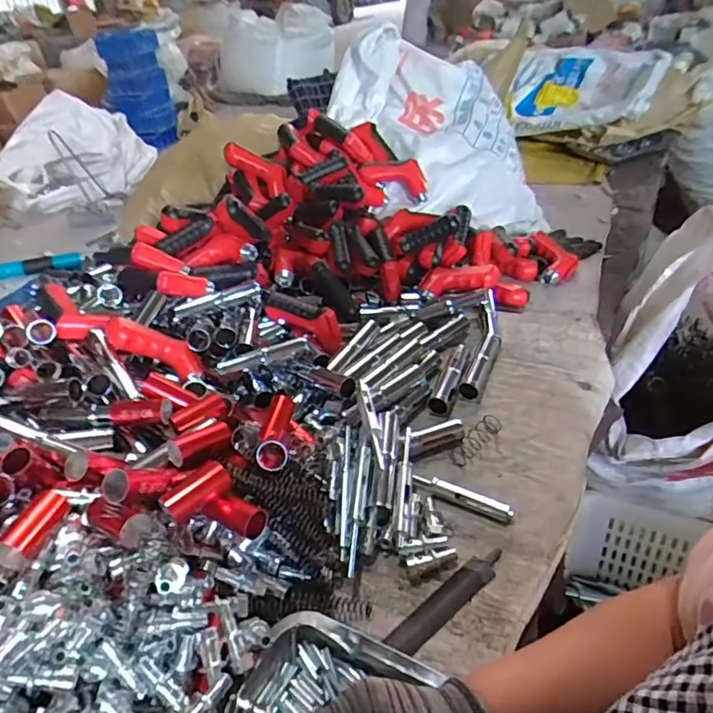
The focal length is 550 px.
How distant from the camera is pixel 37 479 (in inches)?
21.49

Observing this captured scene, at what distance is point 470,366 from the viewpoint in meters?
0.767

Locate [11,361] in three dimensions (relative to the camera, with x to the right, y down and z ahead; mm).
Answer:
(-417, 5, 663)

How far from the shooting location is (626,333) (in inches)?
33.88

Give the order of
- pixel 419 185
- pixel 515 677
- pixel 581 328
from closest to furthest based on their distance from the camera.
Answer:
pixel 515 677
pixel 581 328
pixel 419 185

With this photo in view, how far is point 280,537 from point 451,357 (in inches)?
14.69

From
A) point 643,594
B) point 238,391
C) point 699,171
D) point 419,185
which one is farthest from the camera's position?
point 699,171

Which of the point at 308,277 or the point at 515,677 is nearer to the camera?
the point at 515,677

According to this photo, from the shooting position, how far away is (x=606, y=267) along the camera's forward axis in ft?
3.354

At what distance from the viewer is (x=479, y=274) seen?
907 millimetres

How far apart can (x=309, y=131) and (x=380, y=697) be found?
104.3 centimetres

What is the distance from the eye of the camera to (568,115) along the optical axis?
1.480 m

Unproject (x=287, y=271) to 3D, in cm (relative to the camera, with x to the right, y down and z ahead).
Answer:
(-11.6, -14.3, 92.1)

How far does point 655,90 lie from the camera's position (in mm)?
1407

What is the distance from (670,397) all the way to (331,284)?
0.681 metres

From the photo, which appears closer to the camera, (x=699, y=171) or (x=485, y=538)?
(x=485, y=538)

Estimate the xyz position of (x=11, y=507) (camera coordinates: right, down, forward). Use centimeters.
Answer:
(-33.7, 14.8, 53.6)

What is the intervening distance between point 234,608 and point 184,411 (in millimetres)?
236

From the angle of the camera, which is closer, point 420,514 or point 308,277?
point 420,514

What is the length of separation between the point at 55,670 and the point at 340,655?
8.75 inches

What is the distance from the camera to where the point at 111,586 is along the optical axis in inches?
18.17

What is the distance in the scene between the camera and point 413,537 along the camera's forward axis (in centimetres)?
56.2

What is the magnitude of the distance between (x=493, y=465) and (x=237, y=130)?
99.6 centimetres
